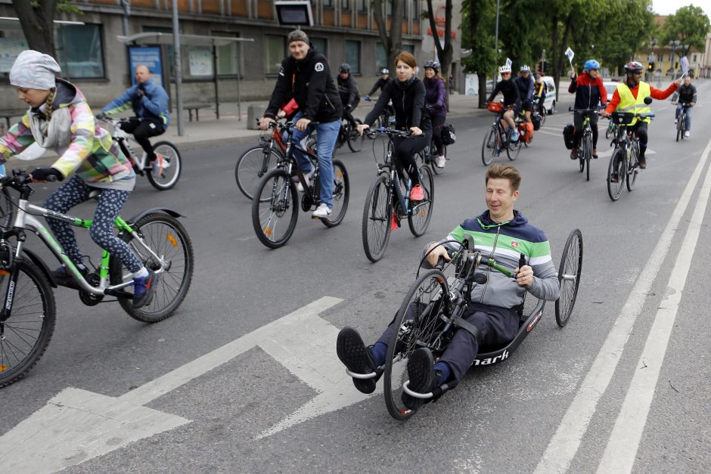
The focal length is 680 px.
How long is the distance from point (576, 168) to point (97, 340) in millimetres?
9979

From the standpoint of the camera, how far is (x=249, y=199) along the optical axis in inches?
358

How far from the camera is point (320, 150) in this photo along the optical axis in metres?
6.99

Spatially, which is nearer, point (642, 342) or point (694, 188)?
point (642, 342)

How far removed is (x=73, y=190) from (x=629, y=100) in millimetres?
8392

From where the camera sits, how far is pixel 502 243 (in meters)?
3.86

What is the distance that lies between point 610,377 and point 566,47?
154ft

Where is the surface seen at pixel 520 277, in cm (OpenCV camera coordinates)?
(85, 21, 349)

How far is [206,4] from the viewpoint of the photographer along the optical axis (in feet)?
92.5

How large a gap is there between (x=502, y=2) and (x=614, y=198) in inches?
1138

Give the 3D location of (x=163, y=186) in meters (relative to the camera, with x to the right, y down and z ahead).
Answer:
(-2.77, -0.73, 9.75)

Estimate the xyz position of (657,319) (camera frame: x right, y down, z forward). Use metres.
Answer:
(2.12, 0.58, 4.74)

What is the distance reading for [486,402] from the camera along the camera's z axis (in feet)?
11.6

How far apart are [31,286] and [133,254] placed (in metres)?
0.70

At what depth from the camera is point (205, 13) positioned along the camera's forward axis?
28172 mm

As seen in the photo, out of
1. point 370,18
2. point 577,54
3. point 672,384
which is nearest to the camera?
point 672,384

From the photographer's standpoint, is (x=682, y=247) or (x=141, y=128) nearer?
(x=682, y=247)

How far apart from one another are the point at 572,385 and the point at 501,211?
3.42ft

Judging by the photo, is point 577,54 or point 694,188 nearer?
point 694,188

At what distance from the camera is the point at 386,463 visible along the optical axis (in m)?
2.96

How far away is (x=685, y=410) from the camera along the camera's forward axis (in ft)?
11.3

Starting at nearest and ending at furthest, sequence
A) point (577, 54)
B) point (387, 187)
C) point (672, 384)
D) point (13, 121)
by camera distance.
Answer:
point (672, 384) → point (387, 187) → point (13, 121) → point (577, 54)

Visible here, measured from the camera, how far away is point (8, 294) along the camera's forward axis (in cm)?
359
